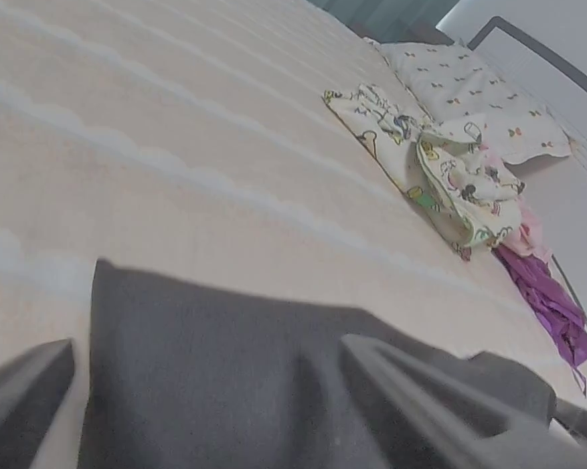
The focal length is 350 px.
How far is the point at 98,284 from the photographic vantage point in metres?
0.107

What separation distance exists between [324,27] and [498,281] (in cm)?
74.6

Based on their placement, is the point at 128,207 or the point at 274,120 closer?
the point at 128,207

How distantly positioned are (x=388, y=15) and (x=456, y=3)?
0.364 meters

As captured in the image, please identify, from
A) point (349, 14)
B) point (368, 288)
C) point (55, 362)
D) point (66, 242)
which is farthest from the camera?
point (349, 14)

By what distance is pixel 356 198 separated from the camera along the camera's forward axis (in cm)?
28.8

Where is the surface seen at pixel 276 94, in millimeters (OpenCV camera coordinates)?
(-13, -131, 310)

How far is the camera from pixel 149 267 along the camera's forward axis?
126 millimetres

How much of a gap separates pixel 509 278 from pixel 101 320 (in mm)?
575

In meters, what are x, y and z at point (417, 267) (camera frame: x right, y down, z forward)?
(0.104, 0.029, 0.295)

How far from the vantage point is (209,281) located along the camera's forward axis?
0.143 metres

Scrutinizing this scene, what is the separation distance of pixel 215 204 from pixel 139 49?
13.6 centimetres

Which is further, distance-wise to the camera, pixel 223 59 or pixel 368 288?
pixel 223 59

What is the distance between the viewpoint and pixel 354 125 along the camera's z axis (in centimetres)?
38.3

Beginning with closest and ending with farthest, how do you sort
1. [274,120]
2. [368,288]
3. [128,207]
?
[128,207], [368,288], [274,120]

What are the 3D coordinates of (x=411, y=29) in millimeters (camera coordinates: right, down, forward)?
(603, -929, 1474)

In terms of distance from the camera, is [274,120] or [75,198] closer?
[75,198]

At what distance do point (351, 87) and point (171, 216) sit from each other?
478 millimetres

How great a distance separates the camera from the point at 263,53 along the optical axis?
0.366 metres

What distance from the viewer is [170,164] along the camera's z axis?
164mm

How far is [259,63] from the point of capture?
1.104 ft

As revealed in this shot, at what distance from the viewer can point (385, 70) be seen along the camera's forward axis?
100.5 centimetres

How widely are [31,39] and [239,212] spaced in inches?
6.22
